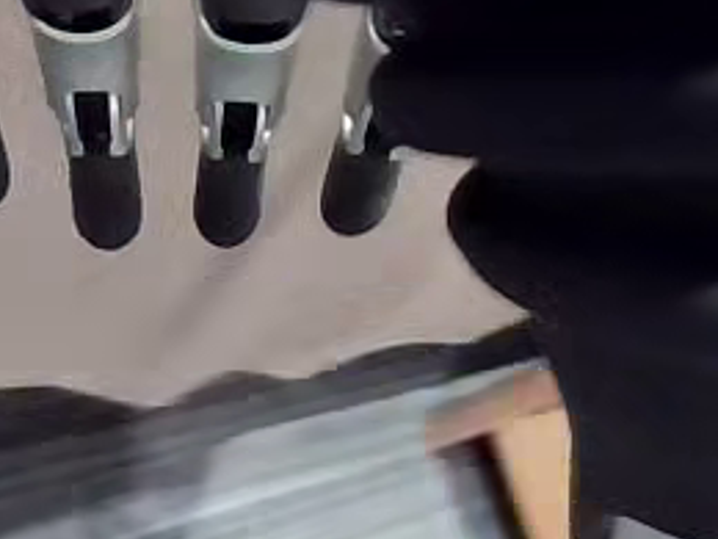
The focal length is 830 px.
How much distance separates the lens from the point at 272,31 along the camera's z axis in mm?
140

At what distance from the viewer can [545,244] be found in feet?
0.21

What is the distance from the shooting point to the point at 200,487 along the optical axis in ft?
2.21

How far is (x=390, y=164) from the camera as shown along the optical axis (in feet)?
0.54

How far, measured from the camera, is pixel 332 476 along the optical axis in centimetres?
74.6

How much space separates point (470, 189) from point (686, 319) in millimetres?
24

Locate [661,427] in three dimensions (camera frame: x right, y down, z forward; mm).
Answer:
(22, 12, 64)

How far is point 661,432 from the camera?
0.06 meters

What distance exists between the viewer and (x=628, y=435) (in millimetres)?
66

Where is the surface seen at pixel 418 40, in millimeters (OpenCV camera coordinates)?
(4, -17, 65)

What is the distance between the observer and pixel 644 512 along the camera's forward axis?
69 mm

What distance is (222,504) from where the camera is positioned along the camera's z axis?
676 mm

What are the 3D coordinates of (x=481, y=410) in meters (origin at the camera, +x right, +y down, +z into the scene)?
(0.121, 0.142, 0.839)
